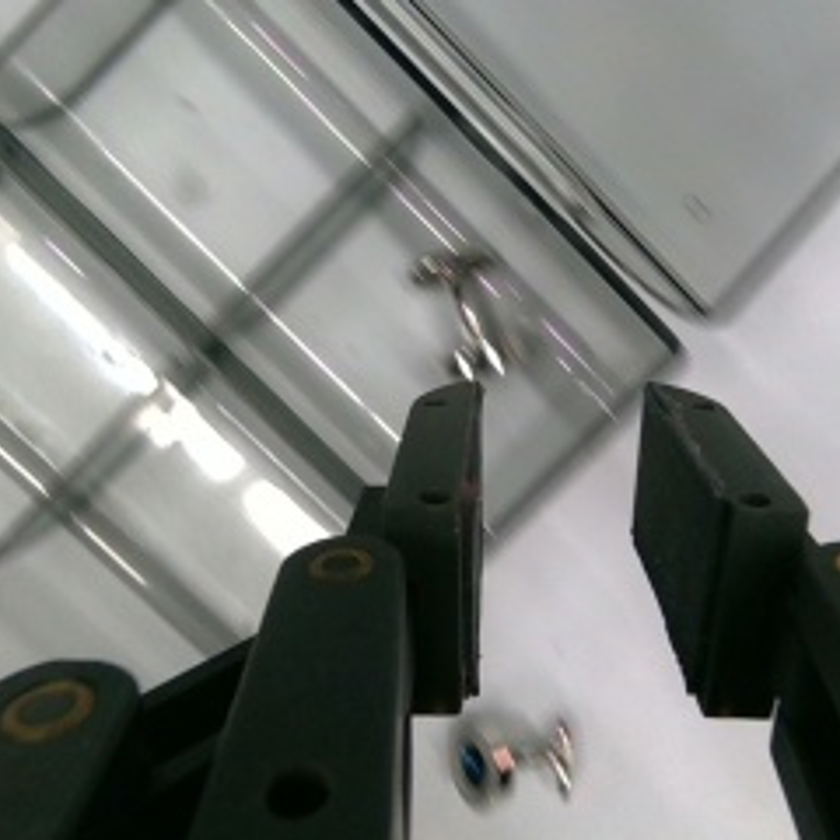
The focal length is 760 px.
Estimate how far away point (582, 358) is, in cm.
16.4
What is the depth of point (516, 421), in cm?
16.5
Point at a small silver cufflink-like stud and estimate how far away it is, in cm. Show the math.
Position in the image: (495, 750)
Endpoints: (453, 761), (572, 761)
Span in pixels = 572 - 453 = 119 px
Actual span: about 2.8 cm
Depth = focal length * actual span / span in pixels = 760 * 2.8 / 119 = 17.9 cm
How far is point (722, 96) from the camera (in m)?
0.158
